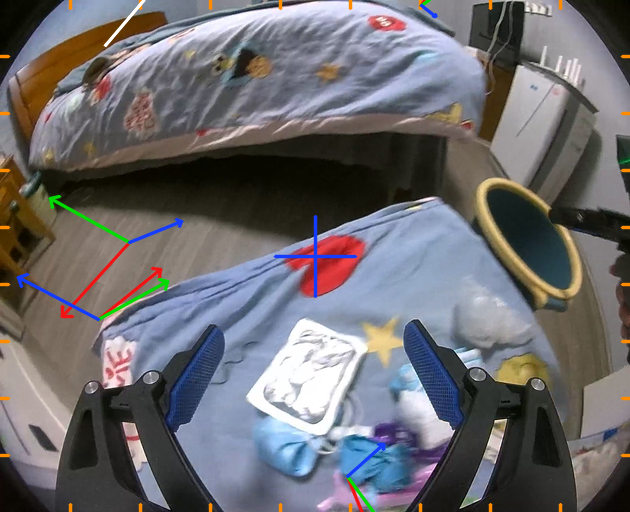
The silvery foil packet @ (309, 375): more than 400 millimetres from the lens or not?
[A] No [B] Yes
A
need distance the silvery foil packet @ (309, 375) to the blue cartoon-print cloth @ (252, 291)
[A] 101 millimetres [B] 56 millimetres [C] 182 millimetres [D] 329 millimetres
A
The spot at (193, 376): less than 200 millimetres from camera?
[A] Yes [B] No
A
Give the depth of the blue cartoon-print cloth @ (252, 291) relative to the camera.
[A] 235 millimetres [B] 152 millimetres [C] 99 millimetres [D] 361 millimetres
A
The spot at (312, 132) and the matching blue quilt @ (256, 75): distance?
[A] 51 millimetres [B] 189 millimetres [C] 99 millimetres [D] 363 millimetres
B
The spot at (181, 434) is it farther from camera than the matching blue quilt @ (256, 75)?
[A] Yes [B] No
B
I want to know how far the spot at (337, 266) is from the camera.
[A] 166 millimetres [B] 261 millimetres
B
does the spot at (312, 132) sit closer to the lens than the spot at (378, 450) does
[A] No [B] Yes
A
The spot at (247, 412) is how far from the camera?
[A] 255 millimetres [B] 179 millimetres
B
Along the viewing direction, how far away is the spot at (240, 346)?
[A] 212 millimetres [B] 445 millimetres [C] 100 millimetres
A
